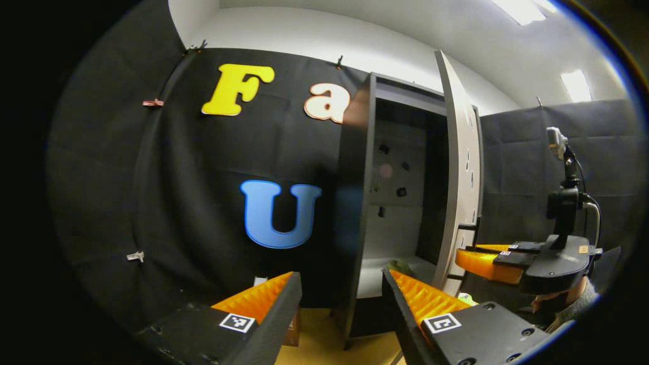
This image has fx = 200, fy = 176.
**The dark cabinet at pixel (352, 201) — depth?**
about 49.0 centimetres

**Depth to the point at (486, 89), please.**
about 132.4 centimetres

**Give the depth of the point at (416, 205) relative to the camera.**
about 76.5 centimetres

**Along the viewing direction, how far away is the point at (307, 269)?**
about 80.3 centimetres

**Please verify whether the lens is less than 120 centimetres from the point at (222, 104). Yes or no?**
yes

